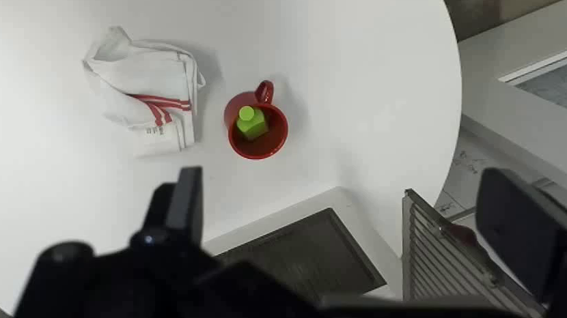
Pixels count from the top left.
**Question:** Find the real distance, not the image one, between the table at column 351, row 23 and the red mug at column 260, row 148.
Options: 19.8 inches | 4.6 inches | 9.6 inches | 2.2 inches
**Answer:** 9.6 inches

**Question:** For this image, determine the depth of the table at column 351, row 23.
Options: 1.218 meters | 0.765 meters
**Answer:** 0.765 meters

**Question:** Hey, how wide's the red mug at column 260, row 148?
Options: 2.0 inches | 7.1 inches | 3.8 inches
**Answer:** 3.8 inches

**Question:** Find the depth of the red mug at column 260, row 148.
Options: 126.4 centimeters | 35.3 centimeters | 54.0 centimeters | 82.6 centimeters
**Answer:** 82.6 centimeters

